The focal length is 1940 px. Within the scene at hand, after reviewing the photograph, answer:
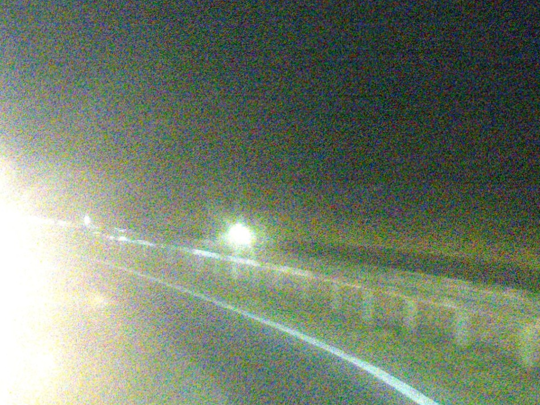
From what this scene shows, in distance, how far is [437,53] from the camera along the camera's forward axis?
125 ft

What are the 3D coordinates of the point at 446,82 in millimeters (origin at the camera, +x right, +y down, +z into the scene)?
(3019, -2039, 33490)

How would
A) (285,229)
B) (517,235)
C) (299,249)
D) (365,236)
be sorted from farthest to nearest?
(285,229)
(299,249)
(365,236)
(517,235)

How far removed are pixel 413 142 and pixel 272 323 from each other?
12102 millimetres

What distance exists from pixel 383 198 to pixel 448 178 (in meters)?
1.72

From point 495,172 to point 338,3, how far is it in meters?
11.5

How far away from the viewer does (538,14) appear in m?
29.0

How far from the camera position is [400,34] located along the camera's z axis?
38.3 m

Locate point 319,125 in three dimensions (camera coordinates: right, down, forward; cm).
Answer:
(113, -175, 4439)

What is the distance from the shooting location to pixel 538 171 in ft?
90.0

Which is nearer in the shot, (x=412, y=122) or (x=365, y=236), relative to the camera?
(x=365, y=236)

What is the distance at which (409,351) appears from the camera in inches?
763

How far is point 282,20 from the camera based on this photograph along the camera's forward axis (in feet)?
156

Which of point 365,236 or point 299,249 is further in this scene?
point 299,249

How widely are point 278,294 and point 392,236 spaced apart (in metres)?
2.29

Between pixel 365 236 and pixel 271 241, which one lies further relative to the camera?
pixel 271 241

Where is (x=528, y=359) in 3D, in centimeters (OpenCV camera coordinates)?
(257, 155, 1942)

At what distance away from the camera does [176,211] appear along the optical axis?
5350cm

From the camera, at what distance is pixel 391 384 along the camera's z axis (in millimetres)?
16804

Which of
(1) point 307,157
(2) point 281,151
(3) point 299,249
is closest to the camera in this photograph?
(3) point 299,249

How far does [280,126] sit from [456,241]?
23.1 m

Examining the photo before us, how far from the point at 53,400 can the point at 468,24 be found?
17820 millimetres

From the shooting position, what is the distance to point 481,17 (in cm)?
3141
